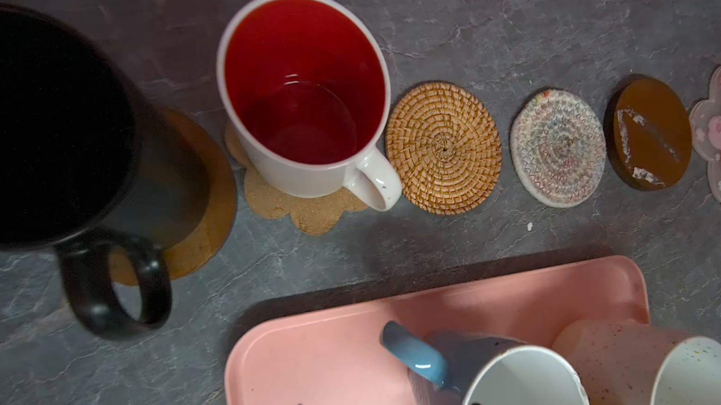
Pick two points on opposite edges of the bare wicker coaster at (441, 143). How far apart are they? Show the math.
Real size ≈ 10.6 cm
Opposite edges: (417, 87), (471, 208)
Size in the image = sqrt((471 - 417)^2 + (208 - 87)^2) = 133 px
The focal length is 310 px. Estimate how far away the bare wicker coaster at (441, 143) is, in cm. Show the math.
Depth = focal length * real size / size in the image = 310 * 10.6 / 133 = 24.7 cm
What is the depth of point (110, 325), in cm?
13.5
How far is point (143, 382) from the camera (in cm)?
20.7
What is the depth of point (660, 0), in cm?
34.8
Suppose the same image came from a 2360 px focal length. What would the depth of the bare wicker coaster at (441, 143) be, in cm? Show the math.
Depth = focal length * real size / size in the image = 2360 * 10.6 / 133 = 188.1 cm
